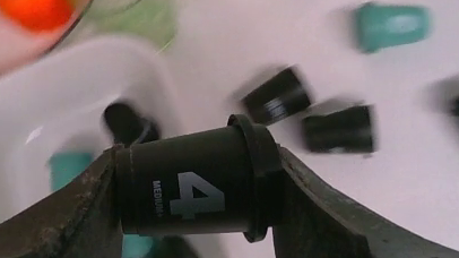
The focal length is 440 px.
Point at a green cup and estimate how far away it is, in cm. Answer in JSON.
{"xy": [384, 25], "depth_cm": 29.5}
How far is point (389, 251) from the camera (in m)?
0.068
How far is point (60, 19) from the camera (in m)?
0.373
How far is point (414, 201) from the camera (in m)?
0.272
